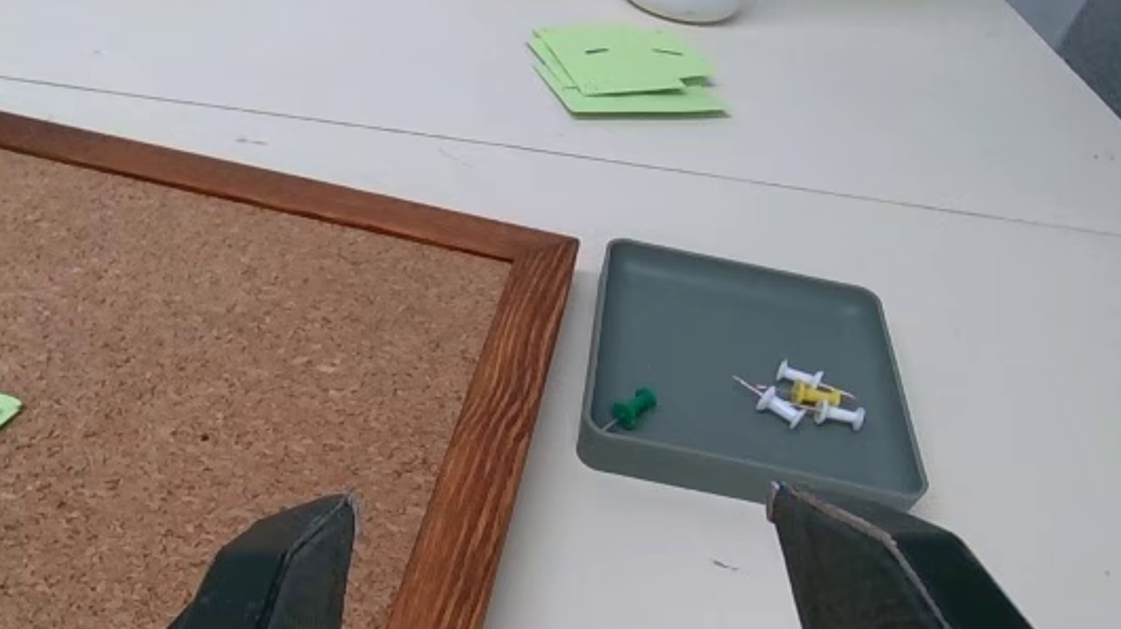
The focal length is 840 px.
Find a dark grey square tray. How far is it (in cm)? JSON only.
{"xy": [708, 315], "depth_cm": 26.7}
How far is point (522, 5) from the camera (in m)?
0.44
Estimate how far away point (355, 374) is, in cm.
21.4
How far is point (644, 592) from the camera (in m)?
0.19
